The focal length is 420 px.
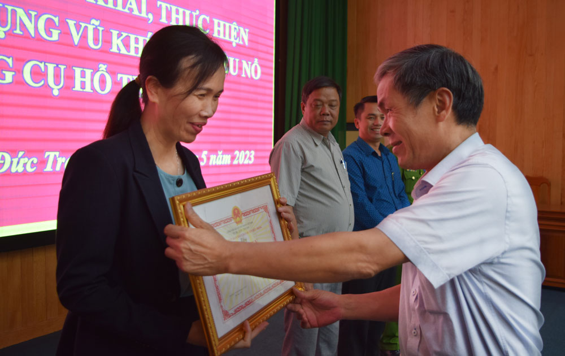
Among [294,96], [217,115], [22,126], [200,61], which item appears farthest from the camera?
[294,96]

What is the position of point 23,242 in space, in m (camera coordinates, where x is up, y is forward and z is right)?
(-0.40, 2.65, -1.62)

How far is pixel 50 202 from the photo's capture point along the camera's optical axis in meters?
2.71

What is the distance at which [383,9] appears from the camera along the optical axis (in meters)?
5.78

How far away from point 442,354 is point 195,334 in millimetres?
602

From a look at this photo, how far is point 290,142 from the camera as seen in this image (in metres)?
2.61

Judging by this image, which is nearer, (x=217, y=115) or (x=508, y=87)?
(x=217, y=115)

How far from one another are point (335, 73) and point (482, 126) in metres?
1.92

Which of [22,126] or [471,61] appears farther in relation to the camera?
[471,61]

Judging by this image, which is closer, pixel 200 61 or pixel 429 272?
pixel 429 272

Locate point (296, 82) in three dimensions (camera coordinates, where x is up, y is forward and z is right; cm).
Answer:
(108, 474, 16)

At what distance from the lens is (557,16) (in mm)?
4672

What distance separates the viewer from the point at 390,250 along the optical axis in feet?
2.96

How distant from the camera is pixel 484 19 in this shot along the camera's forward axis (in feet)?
16.7

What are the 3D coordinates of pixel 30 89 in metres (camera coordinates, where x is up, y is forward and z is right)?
(0.54, 2.56, -1.52)

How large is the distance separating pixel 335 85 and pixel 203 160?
1322mm

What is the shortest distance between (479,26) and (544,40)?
0.72 m

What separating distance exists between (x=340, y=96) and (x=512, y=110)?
2979 millimetres

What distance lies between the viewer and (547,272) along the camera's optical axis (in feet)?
14.3

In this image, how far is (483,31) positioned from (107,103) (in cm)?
442

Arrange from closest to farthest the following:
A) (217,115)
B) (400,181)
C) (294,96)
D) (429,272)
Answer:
(429,272) < (400,181) < (217,115) < (294,96)

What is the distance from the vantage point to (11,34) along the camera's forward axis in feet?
7.99

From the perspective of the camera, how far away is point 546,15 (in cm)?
473
